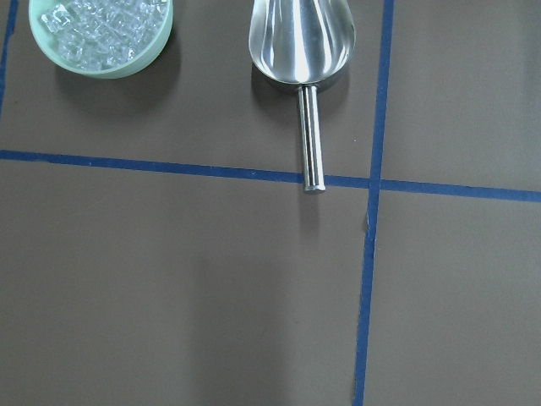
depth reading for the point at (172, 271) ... 15.2 in
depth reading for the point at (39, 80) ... 16.3 in
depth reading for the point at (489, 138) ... 14.5 in
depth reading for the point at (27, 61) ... 16.4 in
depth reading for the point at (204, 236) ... 15.2 in
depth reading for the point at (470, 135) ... 14.6 in
